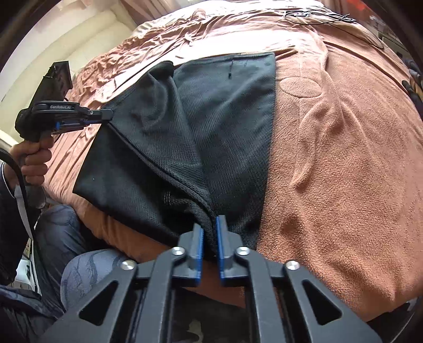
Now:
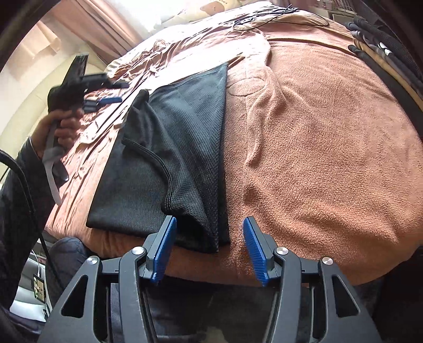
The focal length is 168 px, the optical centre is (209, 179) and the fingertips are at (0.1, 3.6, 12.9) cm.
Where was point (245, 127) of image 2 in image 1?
[296, 136]
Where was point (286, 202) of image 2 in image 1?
[324, 243]
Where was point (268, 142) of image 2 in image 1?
[319, 165]
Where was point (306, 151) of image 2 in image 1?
[354, 189]
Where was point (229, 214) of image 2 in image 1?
[260, 239]
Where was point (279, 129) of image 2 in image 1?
[332, 152]
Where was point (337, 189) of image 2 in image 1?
[370, 241]
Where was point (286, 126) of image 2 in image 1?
[340, 151]
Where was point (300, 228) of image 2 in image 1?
[328, 274]
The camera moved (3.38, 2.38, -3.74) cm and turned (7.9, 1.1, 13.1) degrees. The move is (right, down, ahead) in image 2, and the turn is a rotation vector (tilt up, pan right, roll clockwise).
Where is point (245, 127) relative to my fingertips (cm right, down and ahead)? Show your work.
In image 1: (296, 136)
Lens distortion: too large to triangulate
Depth by eye ≈ 20.4 cm
Right of the camera ≈ 4.5 cm
Down from the camera ≈ -6.7 cm
From the fingertips = (right, down, depth) - fingertips = (4.5, -6.7, 20.4) - (0.1, 3.6, 12.9) = (4.4, -10.3, 7.5) cm
Between the fingers? no
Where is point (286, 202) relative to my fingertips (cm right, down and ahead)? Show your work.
In image 1: (324, 243)
Lens distortion: too large to triangulate
Depth by eye ≈ 14.0 cm
Right of the camera ≈ 7.0 cm
Down from the camera ≈ 2.1 cm
From the fingertips = (right, down, depth) - fingertips = (7.0, 2.1, 14.0) - (0.1, 3.6, 12.9) = (6.9, -1.5, 1.1) cm
Between the fingers? no
